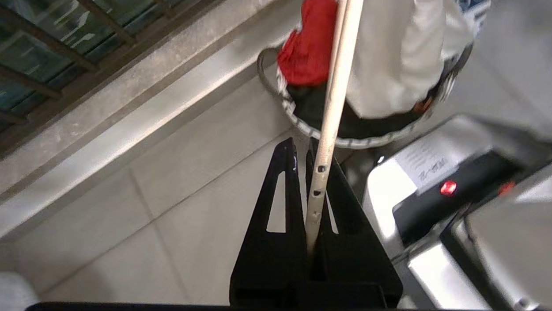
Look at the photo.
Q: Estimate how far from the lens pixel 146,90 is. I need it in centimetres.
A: Around 81.4 cm.
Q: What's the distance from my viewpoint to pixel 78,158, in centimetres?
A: Pixel 78,158 sits about 94.1 cm away.
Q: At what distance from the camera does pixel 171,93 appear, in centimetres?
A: 90.5 cm, roughly.
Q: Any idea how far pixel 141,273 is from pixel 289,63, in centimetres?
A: Roughly 87.6 cm.
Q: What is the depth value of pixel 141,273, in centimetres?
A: The camera is 100.1 cm from pixel 141,273.
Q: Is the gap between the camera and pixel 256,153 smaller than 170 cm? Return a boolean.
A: true
